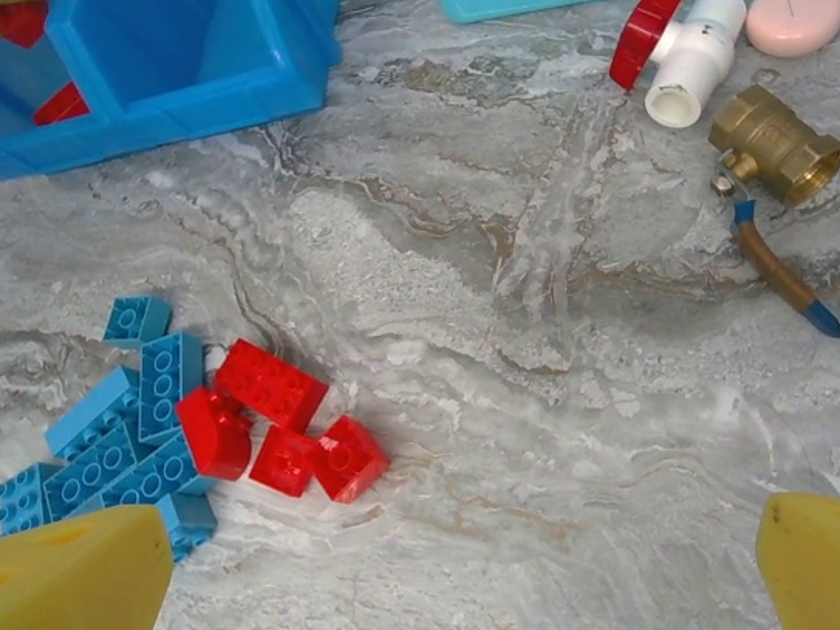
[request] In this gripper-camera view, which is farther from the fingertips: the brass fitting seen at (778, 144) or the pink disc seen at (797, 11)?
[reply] the pink disc
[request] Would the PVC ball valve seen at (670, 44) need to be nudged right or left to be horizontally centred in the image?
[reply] left
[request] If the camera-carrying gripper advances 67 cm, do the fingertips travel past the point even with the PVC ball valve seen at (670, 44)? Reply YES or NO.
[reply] YES
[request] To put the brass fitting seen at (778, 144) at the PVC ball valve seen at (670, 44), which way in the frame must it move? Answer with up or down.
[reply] up
